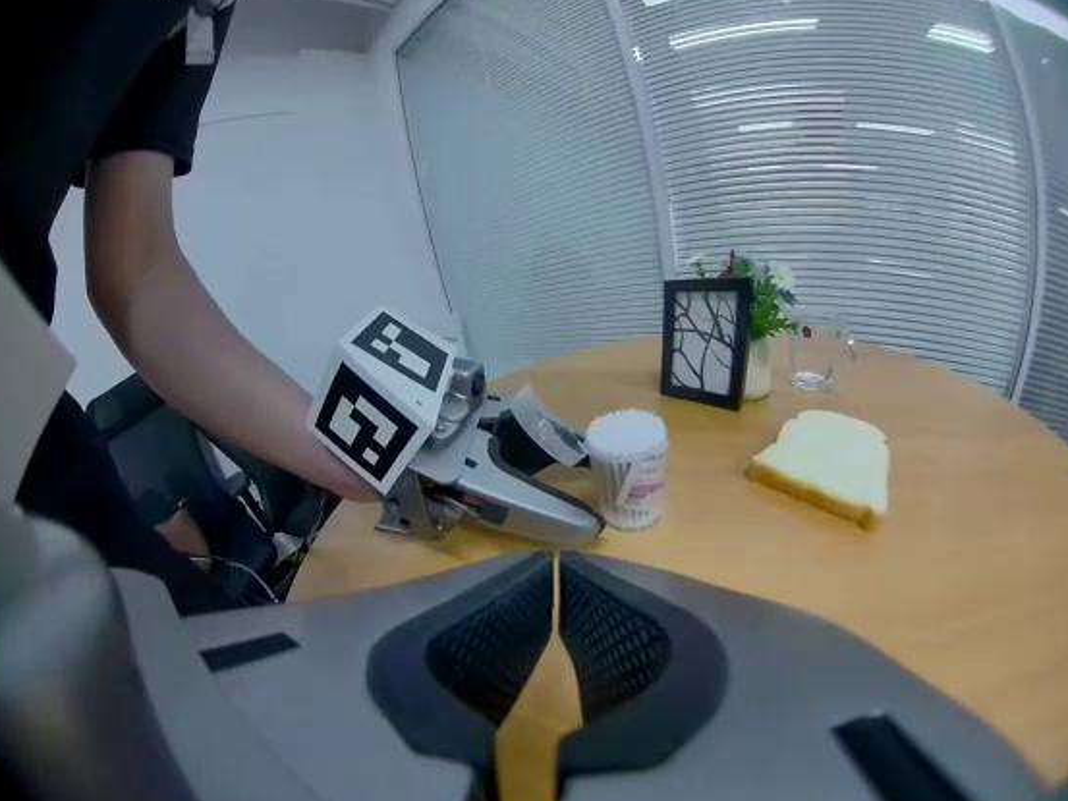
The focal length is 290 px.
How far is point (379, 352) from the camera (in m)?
0.140
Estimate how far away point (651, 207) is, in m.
0.713
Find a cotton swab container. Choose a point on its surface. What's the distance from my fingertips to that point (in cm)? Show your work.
Where the fingertips would meet: pixel (543, 552), depth ≈ 10.7 cm
Cotton swab container: pixel (626, 444), depth ≈ 18.5 cm
Forward = object depth - fingertip depth = 18.5 - 10.7 = 7.8 cm
Right of the fingertips ≈ 4.9 cm
Down from the fingertips ≈ -3.4 cm
Straight-line distance = √(forward² + right² + down²) = √(7.8² + 4.9² + (-3.4)²) = 9.8 cm
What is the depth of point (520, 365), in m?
1.267
